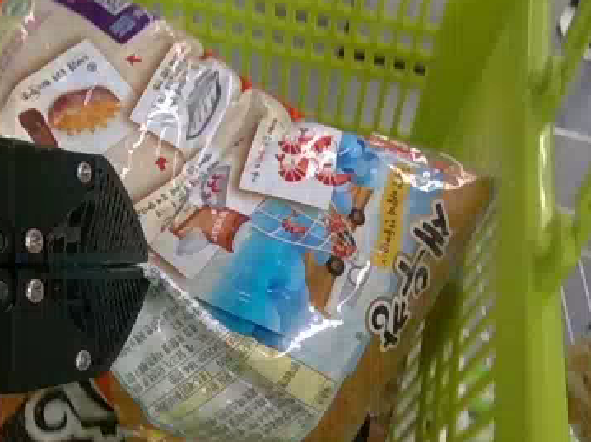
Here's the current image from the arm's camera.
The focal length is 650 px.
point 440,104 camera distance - 34 cm
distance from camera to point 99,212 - 16 cm
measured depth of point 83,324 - 15 cm
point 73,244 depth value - 15 cm
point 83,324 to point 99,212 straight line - 3 cm
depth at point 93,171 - 15 cm
